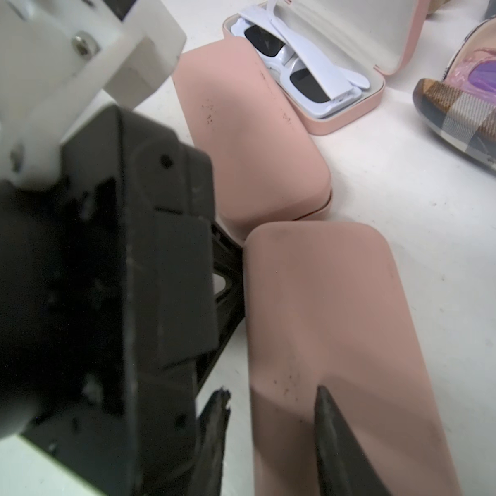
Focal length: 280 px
so is the lid located at (374, 28) left of the tool tip or what
A) Yes
B) No
Answer: B)
tell me up or down in the wrist image to point at the pink case located at (273, 180)
A) down
B) up
Answer: B)
camera image wise should i go up or down to be aiming at the lid located at (374, 28)
A) up
B) down
Answer: A)
What's the forward offset of the pink case located at (273, 180) from the fingertips along the tool axis?
A) 0.059 m
B) 0.097 m
Answer: B)
Along the approach vector, what's the offset from the TCP to the lid located at (374, 28)?
A) 0.187 m
B) 0.093 m
Answer: A)
How far must I translate sideways so my jaws align with the pink case located at (273, 180) (m)?
Answer: 0.006 m right.
